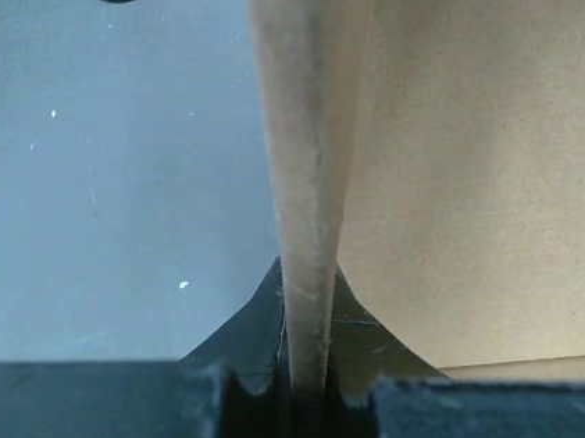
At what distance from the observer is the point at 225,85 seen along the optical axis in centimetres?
25.2

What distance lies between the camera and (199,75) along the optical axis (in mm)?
255

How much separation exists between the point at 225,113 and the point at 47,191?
8.9cm

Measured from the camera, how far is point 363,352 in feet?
0.276

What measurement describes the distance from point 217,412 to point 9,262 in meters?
0.240

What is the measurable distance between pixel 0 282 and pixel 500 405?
0.251m

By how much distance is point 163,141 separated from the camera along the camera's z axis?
0.816 ft

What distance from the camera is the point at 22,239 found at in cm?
24.4

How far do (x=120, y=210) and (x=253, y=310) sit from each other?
156 mm

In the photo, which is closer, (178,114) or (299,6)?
(299,6)

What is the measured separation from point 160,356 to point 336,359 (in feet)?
0.527

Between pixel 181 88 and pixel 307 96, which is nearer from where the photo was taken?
pixel 307 96

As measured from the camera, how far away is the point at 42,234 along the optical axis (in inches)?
9.60

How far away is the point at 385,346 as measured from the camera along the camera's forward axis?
8.7 centimetres

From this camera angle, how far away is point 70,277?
0.780ft

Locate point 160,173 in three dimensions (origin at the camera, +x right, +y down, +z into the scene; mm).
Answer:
(-59, -21, 245)

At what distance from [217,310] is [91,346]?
0.055 m

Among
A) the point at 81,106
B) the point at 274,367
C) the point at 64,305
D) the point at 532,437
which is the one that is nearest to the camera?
the point at 532,437

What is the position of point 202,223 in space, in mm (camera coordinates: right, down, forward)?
(-39, 2, 237)

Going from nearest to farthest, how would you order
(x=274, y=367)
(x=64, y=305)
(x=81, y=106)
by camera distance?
(x=274, y=367)
(x=64, y=305)
(x=81, y=106)

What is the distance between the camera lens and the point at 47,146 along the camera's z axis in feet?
0.835

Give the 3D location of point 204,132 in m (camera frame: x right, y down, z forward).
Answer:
(-0.040, -0.039, 0.248)

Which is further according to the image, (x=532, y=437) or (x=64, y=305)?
(x=64, y=305)
